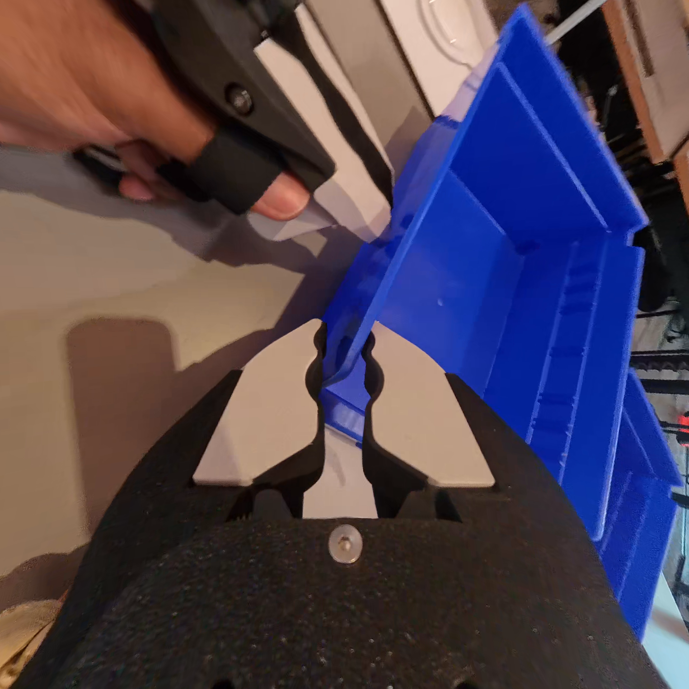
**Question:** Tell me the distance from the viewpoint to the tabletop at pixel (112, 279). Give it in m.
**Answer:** approximately 0.161m

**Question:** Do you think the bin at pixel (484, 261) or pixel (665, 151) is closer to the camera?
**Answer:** the bin at pixel (484, 261)

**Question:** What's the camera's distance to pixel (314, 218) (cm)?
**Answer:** approximately 13.7cm

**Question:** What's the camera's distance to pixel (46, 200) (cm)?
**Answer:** approximately 15.1cm

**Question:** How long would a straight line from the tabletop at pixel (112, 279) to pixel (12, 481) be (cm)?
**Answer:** approximately 10.8cm

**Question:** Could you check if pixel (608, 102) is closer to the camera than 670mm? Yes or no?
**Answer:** no

